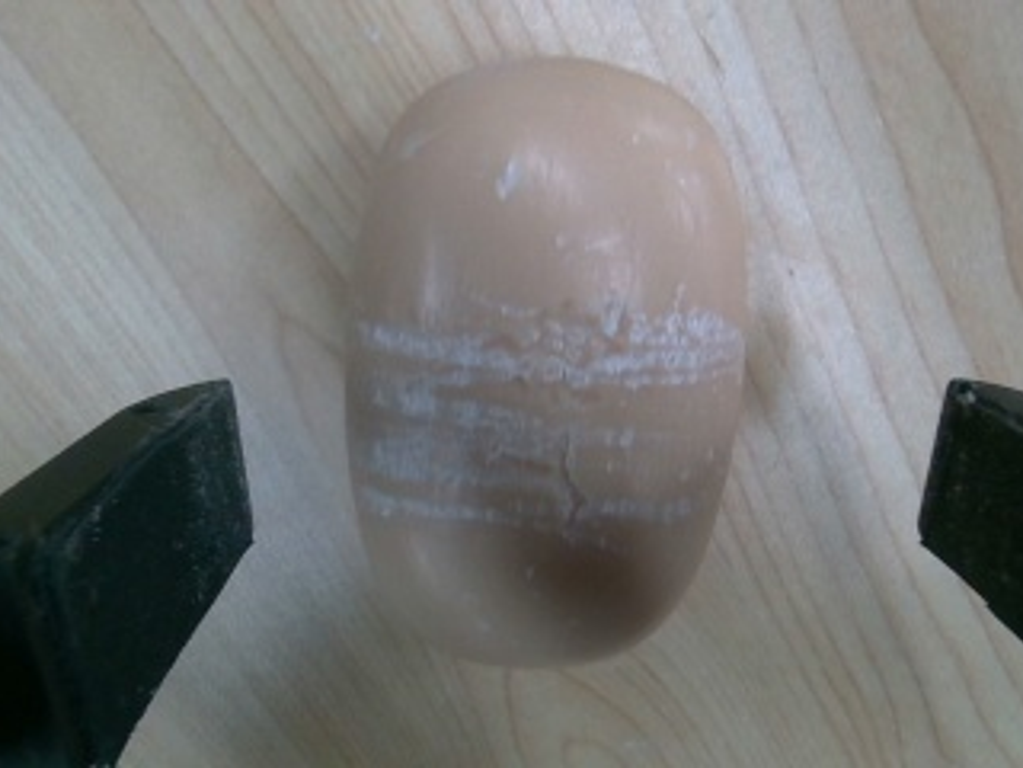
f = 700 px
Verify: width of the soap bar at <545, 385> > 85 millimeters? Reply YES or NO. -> NO
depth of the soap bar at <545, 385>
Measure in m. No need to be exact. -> 0.09 meters
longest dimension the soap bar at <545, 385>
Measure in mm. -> 80 millimeters
